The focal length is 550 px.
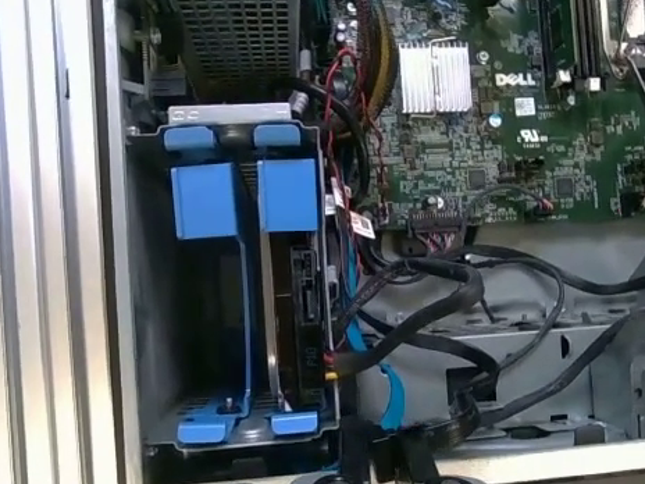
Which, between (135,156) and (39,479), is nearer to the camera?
(135,156)

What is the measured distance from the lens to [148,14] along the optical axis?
8.85 inches

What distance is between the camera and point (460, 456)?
184 mm

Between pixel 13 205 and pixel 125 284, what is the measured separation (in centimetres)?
20.2

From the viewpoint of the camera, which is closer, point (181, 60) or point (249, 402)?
point (249, 402)

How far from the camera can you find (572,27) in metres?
0.330

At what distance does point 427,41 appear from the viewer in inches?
13.90

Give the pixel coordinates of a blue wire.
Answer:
[392,398]

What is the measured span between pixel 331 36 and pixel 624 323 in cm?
23.3

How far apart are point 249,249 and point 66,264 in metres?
0.173

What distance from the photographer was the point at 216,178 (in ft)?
0.661

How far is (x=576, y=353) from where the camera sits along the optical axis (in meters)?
0.261

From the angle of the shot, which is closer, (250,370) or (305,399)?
(305,399)

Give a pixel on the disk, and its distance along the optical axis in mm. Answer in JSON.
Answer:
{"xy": [300, 308], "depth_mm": 203}

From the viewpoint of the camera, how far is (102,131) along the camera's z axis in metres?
0.191

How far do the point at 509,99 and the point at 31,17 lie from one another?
0.306 m

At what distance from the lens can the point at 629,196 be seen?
0.349 meters

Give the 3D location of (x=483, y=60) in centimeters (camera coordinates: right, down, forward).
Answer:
(10.2, -11.5, 35.5)

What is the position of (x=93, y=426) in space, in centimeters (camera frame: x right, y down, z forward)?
(-13.9, 11.2, 32.9)
